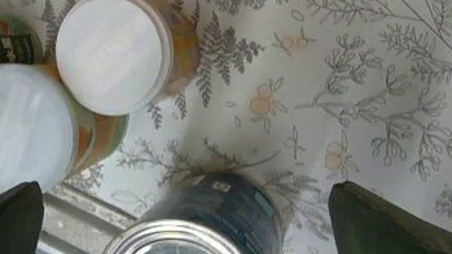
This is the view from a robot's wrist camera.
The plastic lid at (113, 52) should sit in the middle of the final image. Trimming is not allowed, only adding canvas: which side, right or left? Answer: Left.
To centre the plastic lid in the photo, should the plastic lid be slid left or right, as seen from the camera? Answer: Right.
